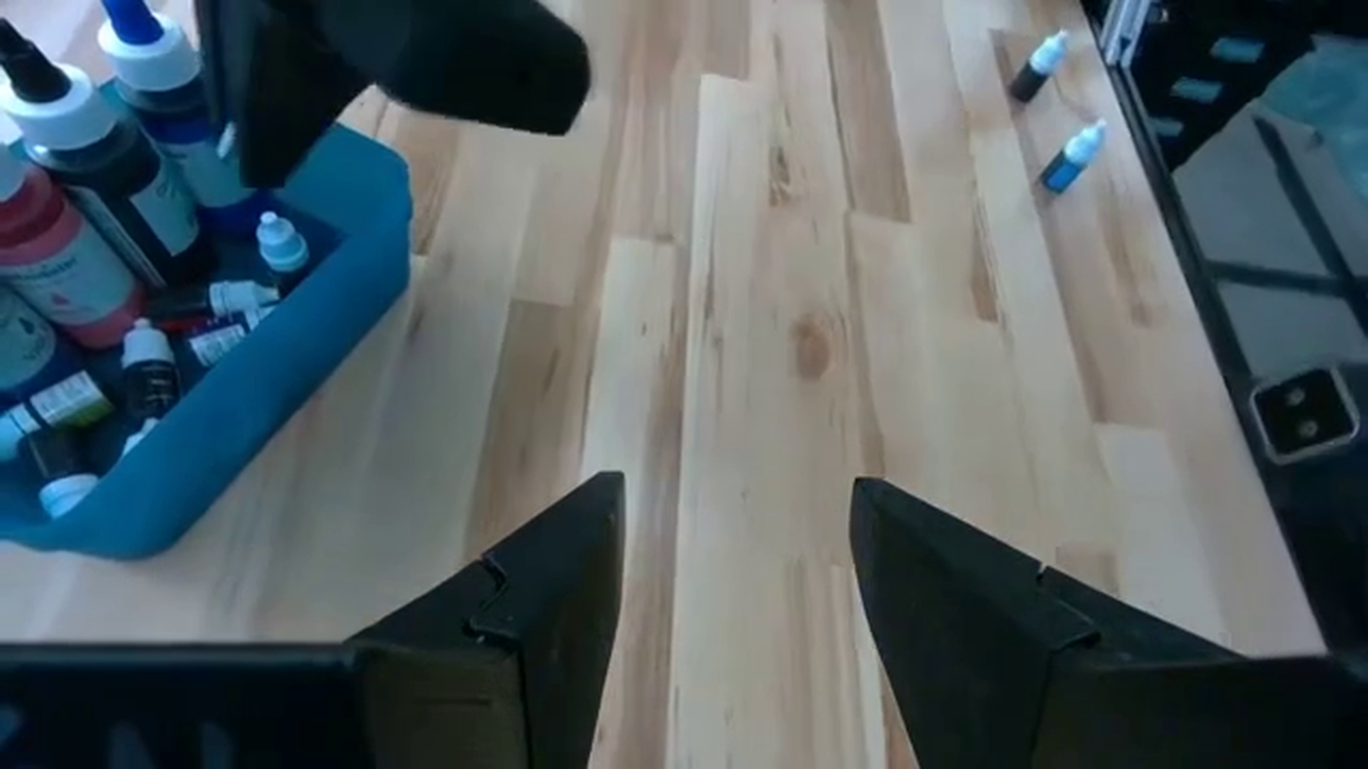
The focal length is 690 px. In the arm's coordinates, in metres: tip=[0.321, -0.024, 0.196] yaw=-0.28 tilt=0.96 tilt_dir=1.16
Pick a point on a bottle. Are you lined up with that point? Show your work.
Bottle: pixel (88, 142)
Going straight down, the gripper lands at: (632, 719)
Offset right in the image ≈ -0.212 m
Offset up in the image ≈ 0.166 m
Image right, in the arm's axes = (cos(yaw), sin(yaw)) = (cos(-0.28), sin(-0.28)) = (0.961, -0.276)
Image up, in the arm's axes = (-sin(yaw), cos(yaw)) = (0.276, 0.961)
Move = offset right × image right + offset up × image up = -0.212 × (0.961, -0.276) + 0.166 × (0.276, 0.961) = (-0.158, 0.218) m
New position = tip + move = (0.321, -0.024) + (-0.158, 0.218) = (0.163, 0.194) m
Distance to move = √((-0.158)² + 0.218²) = 0.269 m
Lined up (within 0.02 m)? 0.269 ≥ 0.02, so no
